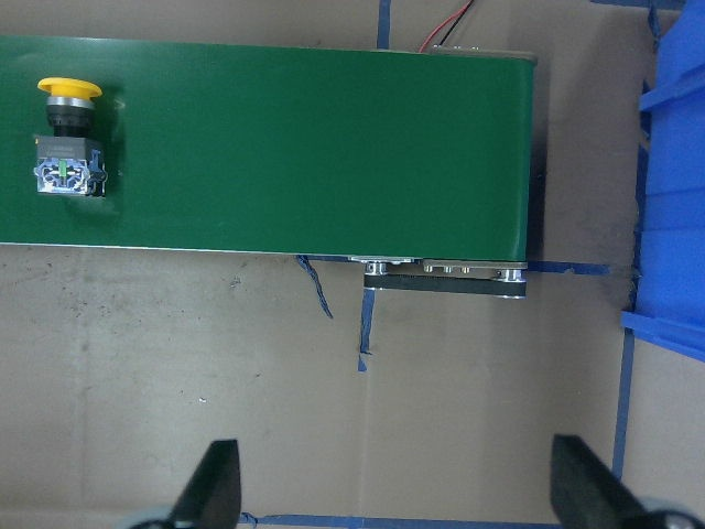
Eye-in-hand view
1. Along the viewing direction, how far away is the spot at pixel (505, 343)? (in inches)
18.1 in
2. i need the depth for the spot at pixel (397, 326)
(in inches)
18.0 in
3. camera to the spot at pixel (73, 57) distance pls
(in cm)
37.1 cm
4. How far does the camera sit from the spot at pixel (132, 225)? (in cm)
37.7 cm
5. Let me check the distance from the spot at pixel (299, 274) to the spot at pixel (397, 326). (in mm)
99 mm
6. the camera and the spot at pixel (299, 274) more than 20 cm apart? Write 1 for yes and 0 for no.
1
